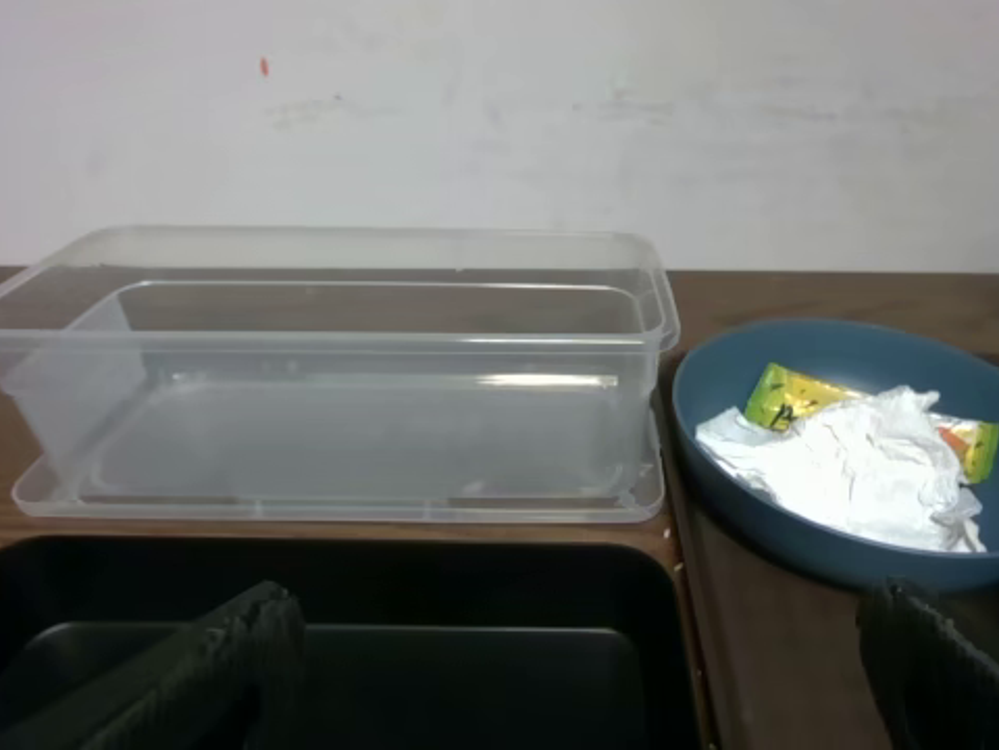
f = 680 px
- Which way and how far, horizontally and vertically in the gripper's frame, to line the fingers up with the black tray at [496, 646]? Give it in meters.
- 0.03 m to the left; 0.15 m down
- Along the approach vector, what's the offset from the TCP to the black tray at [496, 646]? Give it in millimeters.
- 129 mm
